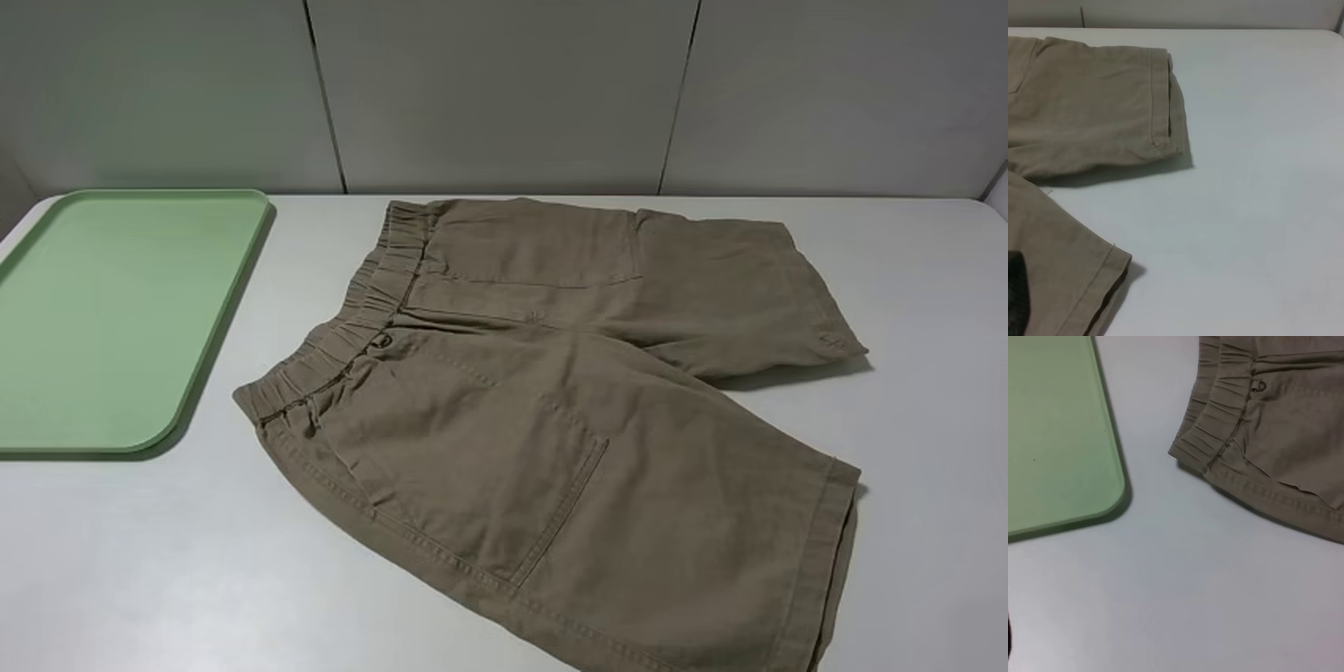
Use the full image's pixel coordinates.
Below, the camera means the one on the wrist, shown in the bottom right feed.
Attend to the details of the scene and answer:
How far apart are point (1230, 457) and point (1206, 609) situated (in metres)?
0.149

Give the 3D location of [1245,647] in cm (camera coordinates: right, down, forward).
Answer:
(5.7, 11.7, 34.8)

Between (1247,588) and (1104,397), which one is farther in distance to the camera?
(1104,397)

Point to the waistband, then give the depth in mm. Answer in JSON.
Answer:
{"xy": [1220, 413], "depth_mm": 437}

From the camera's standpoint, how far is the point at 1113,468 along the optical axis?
0.432 m

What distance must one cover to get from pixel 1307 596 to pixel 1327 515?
0.080 meters

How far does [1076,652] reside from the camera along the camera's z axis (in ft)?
1.125

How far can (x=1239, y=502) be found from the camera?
0.419 meters

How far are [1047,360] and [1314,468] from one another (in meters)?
0.327

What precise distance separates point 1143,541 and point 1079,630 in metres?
0.096

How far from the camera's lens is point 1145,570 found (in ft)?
1.248

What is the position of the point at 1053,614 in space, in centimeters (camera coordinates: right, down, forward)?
(-10.3, 9.3, 35.7)

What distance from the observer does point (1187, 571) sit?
1.250ft

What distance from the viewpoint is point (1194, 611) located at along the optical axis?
1.189 ft

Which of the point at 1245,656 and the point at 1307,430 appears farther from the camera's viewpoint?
the point at 1307,430

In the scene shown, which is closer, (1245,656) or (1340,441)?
(1245,656)

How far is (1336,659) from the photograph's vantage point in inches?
4.36

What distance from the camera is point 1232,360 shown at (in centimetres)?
47.1
